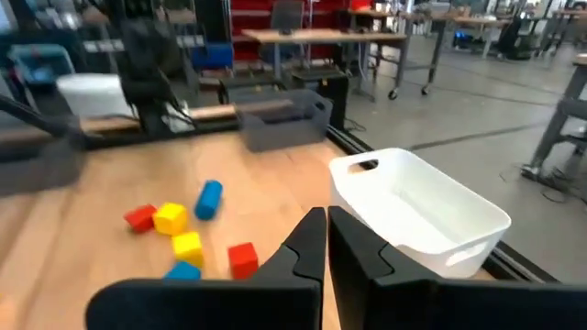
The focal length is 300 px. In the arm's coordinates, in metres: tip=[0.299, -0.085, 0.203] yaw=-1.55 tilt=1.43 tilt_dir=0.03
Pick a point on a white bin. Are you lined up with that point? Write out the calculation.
White bin: at (417, 211)
Spot straight below the gripper: below the picture
Gap right in the picture ≈ 0.171 m
Gap up in the picture ≈ 0.274 m
Picture right, in the arm's axes = (cos(yaw), sin(yaw)) = (cos(-1.55), sin(-1.55)) = (0.021, -1.000)
Picture up, in the arm's axes = (-sin(yaw), cos(yaw)) = (1.000, 0.021)
Move = gap right × picture right + gap up × picture up = 0.171 × (0.021, -1.000) + 0.274 × (1.000, 0.021) = (0.278, -0.165) m
New position = tip + move = (0.299, -0.085) + (0.278, -0.165) = (0.577, -0.250) m
Distance to move = √(0.278² + (-0.165)²) = 0.323 m
Lined up (within 0.02 m)? 0.323 ≥ 0.02, so no
